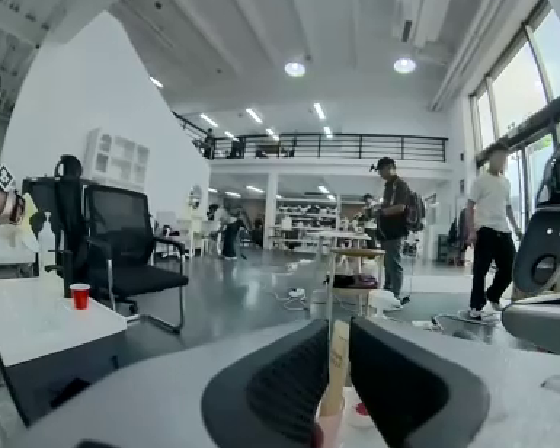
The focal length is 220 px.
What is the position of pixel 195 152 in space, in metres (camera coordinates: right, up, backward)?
(-1.900, 1.537, -4.762)

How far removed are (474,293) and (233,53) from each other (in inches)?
311.39

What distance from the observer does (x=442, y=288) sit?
245.9 centimetres

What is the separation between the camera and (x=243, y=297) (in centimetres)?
247.2

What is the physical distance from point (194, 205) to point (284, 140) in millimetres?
3510

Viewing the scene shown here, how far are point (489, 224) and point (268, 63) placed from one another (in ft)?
23.614

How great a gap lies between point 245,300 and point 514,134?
488.0 cm

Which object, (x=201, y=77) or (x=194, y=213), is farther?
(x=201, y=77)

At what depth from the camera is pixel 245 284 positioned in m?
2.953

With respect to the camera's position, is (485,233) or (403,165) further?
(403,165)

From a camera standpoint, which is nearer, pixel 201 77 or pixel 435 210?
pixel 435 210

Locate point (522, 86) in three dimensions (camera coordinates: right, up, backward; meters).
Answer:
(4.103, 2.449, -1.886)

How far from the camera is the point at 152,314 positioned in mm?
1796

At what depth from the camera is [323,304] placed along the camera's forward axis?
224.7 cm

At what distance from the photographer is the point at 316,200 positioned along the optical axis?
21.102ft

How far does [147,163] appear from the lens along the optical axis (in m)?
3.590

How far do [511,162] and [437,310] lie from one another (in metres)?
3.340

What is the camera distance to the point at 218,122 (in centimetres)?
757.8

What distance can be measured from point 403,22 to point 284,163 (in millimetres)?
4414

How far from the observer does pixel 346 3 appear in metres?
3.388

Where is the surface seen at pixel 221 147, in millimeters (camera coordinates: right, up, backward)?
(-1953, 2430, -7046)

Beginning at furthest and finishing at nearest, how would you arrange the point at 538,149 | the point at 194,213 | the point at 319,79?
the point at 319,79 → the point at 194,213 → the point at 538,149

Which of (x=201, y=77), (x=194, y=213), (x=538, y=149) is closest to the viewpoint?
(x=538, y=149)
